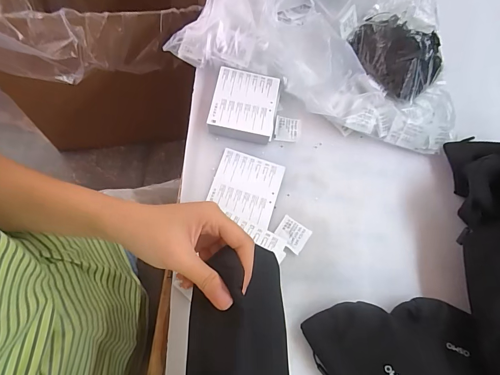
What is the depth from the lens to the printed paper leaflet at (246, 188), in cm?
46.2
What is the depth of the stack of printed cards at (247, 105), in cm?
49.2
